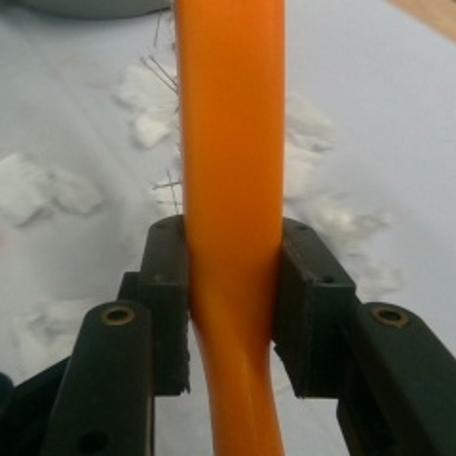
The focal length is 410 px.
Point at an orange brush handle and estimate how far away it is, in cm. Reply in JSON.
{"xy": [228, 31], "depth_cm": 7.9}
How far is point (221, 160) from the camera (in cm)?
8.5
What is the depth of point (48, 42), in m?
0.333
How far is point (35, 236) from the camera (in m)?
0.235
